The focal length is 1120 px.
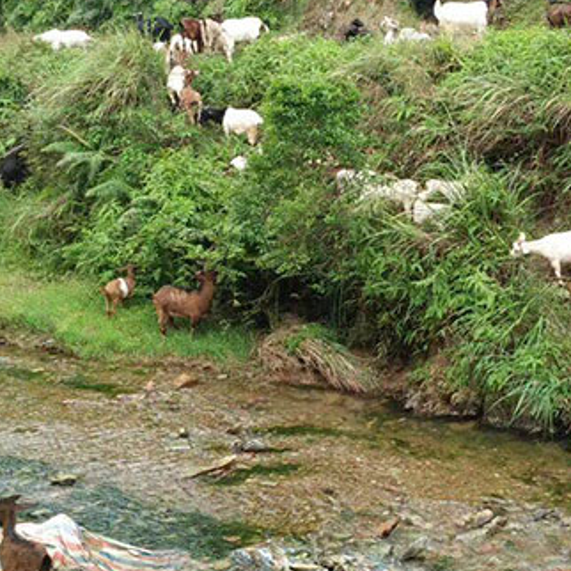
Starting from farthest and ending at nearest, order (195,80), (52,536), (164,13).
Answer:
(164,13), (195,80), (52,536)

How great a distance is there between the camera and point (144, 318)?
15.3 m

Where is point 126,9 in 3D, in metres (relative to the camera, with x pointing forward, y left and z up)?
(24.37, 3.39, 5.92)

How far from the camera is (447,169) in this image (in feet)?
45.8

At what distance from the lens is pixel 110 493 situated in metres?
10.8

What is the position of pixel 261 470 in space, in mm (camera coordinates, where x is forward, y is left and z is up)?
(11281, 235, -1850)

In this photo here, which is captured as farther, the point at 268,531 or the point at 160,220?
the point at 160,220

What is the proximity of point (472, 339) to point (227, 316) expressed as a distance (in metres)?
3.83

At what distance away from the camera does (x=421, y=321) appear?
13.0 metres

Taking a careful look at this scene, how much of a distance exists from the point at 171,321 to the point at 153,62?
483 cm

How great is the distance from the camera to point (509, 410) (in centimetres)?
1217

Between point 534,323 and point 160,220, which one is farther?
point 160,220

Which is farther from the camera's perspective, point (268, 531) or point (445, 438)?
point (445, 438)

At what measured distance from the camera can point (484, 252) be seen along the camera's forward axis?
1299 centimetres

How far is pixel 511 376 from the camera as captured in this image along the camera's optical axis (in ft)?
39.5

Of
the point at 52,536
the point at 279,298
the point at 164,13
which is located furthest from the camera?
the point at 164,13

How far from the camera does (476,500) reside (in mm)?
10525

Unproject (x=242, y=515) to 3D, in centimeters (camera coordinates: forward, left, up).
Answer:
(1035, 39, -210)

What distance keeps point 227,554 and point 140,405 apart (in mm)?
3797

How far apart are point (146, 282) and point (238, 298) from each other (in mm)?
1565

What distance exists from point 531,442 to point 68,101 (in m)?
9.64

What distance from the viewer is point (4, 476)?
1121cm

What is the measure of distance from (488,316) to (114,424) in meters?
4.30
